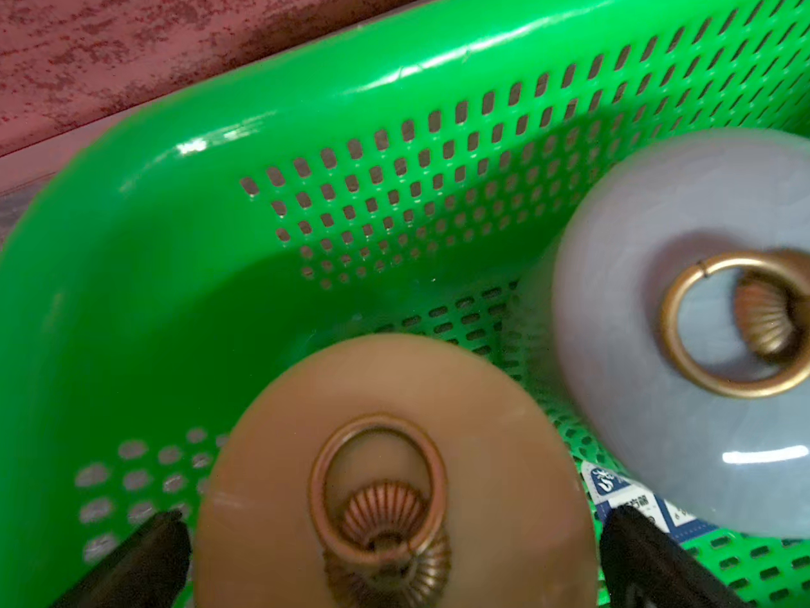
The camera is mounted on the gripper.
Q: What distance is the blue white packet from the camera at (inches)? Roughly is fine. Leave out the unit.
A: 6
